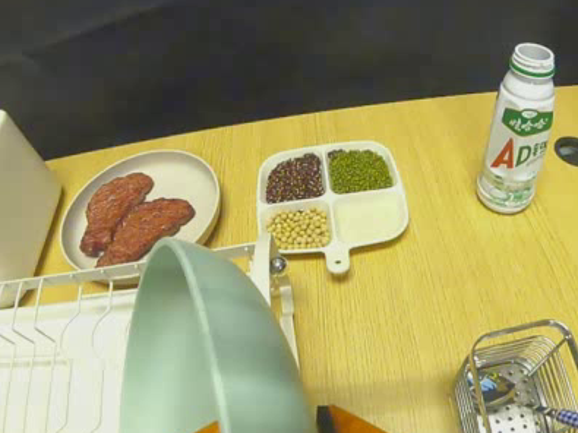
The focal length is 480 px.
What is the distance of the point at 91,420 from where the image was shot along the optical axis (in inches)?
14.74

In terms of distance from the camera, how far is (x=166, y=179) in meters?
0.595

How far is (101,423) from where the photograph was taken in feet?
1.219

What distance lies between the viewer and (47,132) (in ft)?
2.339

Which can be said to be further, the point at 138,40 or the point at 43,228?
the point at 138,40

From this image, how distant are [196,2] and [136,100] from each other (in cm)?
20.1

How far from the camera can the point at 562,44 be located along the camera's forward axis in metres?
0.658

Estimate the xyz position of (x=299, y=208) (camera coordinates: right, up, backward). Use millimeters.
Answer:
(11, 10, -513)

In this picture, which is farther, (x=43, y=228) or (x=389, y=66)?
(x=389, y=66)

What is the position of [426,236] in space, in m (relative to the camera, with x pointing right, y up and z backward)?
(0.140, -0.023, -0.475)

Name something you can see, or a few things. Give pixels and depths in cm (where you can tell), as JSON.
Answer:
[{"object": "wire basket", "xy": [514, 388]}, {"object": "dish rack", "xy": [2, 397], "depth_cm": 40.1}]

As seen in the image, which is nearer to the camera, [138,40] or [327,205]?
[327,205]

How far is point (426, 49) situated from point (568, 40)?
258mm

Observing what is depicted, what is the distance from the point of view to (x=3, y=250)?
0.467 meters

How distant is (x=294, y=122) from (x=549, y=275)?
40.6 centimetres

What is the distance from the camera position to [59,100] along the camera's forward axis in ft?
2.206

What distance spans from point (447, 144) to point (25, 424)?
0.600 metres

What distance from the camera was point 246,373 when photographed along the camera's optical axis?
0.331 feet
